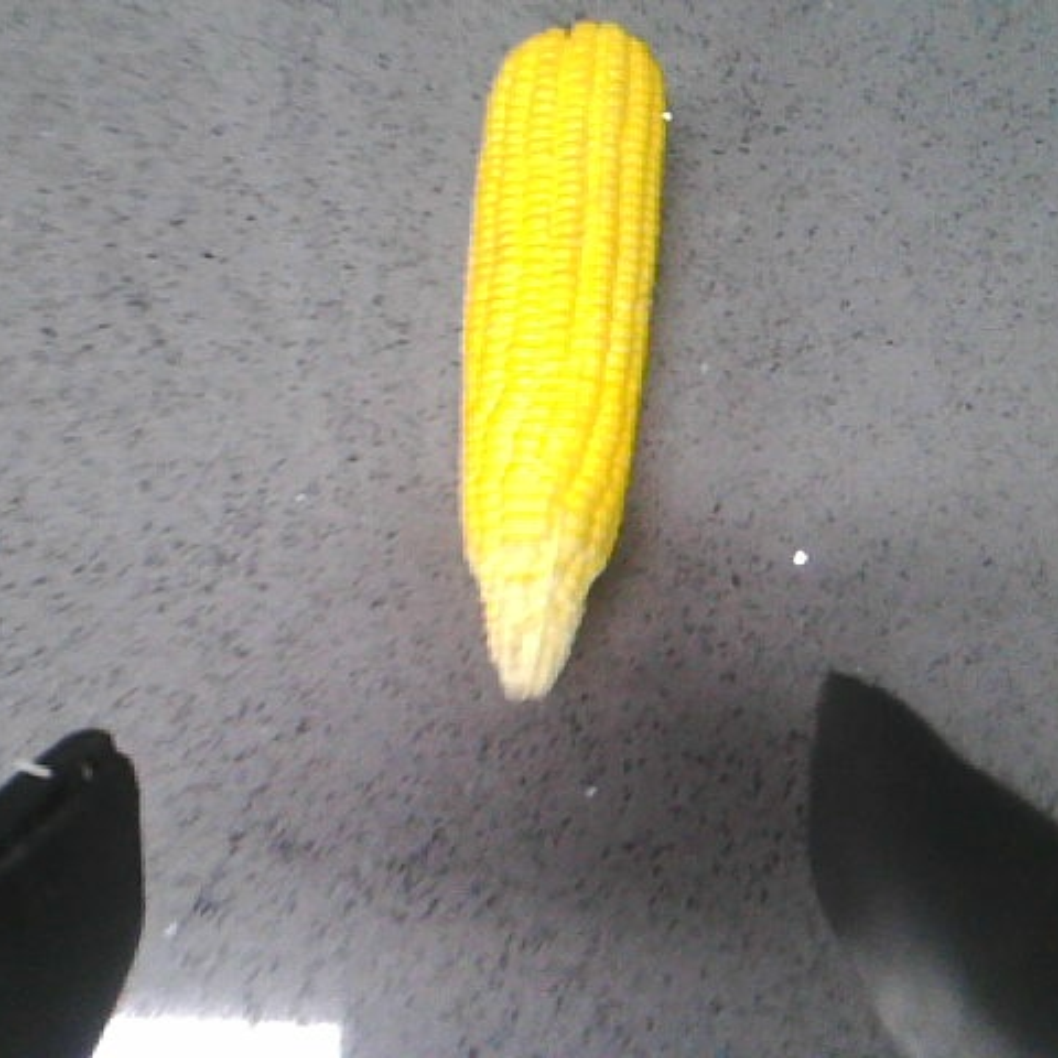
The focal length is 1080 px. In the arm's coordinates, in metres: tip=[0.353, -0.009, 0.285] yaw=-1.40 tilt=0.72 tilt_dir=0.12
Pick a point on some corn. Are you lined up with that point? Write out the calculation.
Corn: at (574, 126)
Spot straight below the gripper: (457, 867)
Error right in the picture ≈ 0.033 m
Error up in the picture ≈ 0.183 m
Picture right, in the arm's axes = (cos(yaw), sin(yaw)) = (cos(-1.40), sin(-1.40)) = (0.170, -0.985)
Picture up, in the arm's axes = (-sin(yaw), cos(yaw)) = (0.985, 0.170)
Move = error right * picture right + error up * picture up = 0.033 * (0.170, -0.985) + 0.183 * (0.985, 0.170) = (0.186, -0.001) m
New position = tip + move = (0.353, -0.009) + (0.186, -0.001) = (0.539, -0.010) m
Distance to move = sqrt(0.186^2 + (-0.001)^2) = 0.186 m
Lined up (within 0.02 m)? 0.186 >= 0.02, so no
